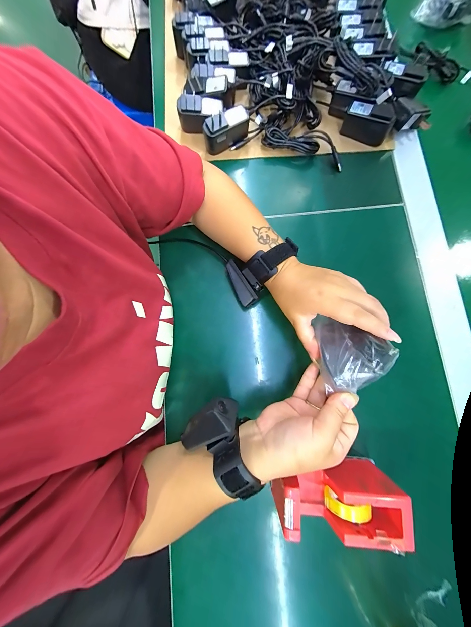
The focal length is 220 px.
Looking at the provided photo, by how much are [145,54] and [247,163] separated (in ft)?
1.800

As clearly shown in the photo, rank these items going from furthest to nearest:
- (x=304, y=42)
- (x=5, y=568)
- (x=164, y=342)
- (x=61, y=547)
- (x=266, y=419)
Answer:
(x=304, y=42) > (x=164, y=342) > (x=266, y=419) > (x=61, y=547) > (x=5, y=568)

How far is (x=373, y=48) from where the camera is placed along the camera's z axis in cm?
35.1

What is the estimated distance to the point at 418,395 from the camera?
32.4 centimetres

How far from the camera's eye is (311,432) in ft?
0.630

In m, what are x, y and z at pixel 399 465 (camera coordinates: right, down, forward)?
(0.228, 0.211, 0.302)

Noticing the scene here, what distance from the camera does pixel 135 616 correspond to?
15.53 inches

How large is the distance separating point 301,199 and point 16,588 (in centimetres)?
48.2

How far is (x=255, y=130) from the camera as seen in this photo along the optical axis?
1.203 ft

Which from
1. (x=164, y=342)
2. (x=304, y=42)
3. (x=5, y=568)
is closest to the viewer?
(x=5, y=568)

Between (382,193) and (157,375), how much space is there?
17.17 inches

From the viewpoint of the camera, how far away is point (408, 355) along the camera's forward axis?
340mm

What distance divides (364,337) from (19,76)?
319 mm

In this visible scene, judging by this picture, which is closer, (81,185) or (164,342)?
(81,185)

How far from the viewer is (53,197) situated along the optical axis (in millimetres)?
160

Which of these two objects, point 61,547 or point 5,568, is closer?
point 5,568

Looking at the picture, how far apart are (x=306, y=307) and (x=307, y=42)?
0.406m

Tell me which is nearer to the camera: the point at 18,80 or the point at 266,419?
the point at 18,80

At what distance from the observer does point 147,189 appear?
22.6 cm

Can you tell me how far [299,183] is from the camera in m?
0.367

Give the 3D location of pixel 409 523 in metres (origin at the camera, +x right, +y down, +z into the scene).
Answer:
(0.169, 0.204, 0.212)

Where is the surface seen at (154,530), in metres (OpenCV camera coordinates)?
(-0.084, 0.225, 0.226)

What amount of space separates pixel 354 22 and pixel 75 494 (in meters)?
0.735
